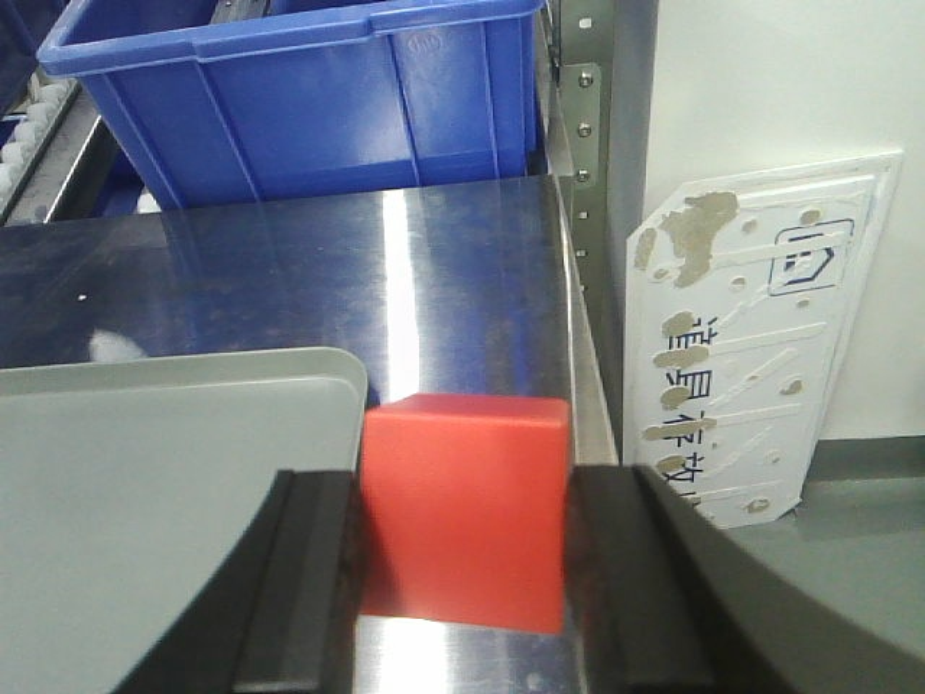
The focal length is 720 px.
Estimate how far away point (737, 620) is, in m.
0.072
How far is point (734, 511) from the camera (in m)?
1.224
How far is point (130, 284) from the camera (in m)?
0.531
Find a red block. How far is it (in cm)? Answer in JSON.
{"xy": [464, 473], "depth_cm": 11.0}
